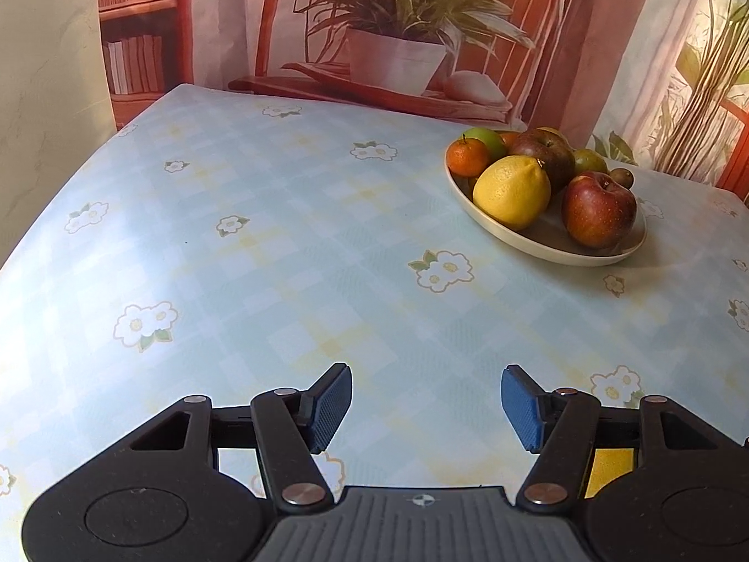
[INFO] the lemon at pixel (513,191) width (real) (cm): 5.1
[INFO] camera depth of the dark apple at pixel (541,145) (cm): 32.5
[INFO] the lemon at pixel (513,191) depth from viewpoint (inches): 11.2
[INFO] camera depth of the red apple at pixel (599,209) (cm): 29.1
